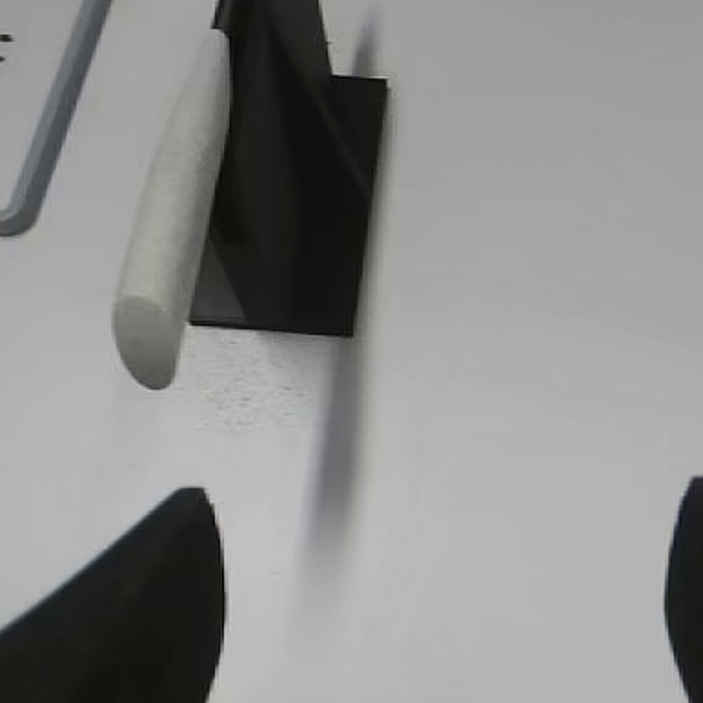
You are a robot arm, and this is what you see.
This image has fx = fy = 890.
In terms of distance to the camera, which is greater: the black stand or the knife?
Answer: The black stand
Would a 40 mm slot accommodate the knife widthwise?
Answer: Yes
